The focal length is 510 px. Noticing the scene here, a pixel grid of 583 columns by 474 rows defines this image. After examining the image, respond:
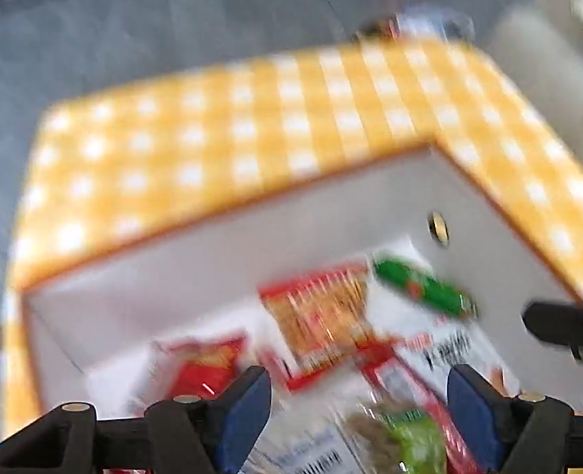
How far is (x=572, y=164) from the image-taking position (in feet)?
1.649

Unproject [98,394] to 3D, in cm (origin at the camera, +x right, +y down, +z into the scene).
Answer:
(-14.2, 11.1, 34.0)

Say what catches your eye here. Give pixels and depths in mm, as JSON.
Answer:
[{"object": "green packet", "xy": [412, 442], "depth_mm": 266}]

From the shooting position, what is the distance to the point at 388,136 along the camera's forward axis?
51.9 centimetres

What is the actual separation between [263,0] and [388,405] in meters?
1.682

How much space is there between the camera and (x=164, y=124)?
53.7cm

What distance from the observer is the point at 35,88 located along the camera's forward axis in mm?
1352

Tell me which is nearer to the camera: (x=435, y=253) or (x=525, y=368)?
(x=525, y=368)

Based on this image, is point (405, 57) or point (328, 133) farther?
point (405, 57)

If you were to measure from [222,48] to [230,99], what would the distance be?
38.88 inches

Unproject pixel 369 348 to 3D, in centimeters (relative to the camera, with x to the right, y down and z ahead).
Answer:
(5.0, 7.2, 32.4)

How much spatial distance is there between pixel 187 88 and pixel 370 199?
1.043ft

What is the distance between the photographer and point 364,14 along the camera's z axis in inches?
63.47

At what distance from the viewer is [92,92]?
1.314 meters

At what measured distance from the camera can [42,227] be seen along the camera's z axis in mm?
446

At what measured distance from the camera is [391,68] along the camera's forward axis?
60.1 cm

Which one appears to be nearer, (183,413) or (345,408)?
(183,413)

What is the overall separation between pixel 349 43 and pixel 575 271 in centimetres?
122.9
